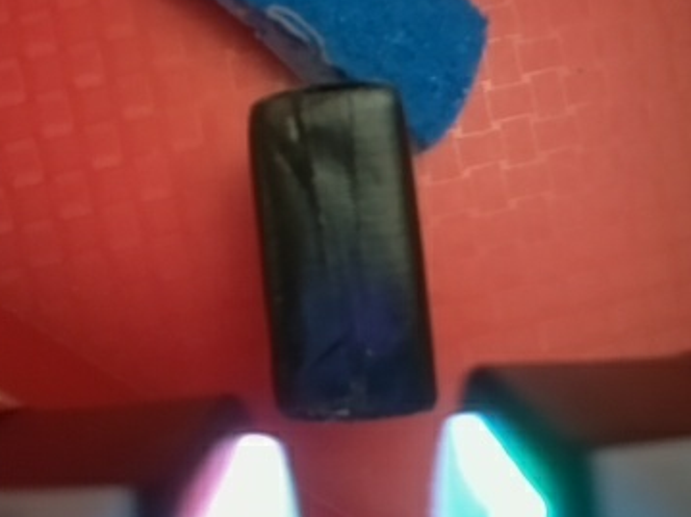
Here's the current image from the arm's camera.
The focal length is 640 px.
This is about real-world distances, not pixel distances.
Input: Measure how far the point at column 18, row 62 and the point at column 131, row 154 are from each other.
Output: 2.9cm
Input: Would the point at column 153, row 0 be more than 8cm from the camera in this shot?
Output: Yes
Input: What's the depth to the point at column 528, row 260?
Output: 13.2cm
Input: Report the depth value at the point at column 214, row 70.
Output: 12.5cm
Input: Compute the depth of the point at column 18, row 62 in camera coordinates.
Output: 12.2cm
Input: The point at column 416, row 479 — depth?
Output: 13.2cm
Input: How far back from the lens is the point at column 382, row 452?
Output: 13.1cm
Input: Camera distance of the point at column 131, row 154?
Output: 12.5cm
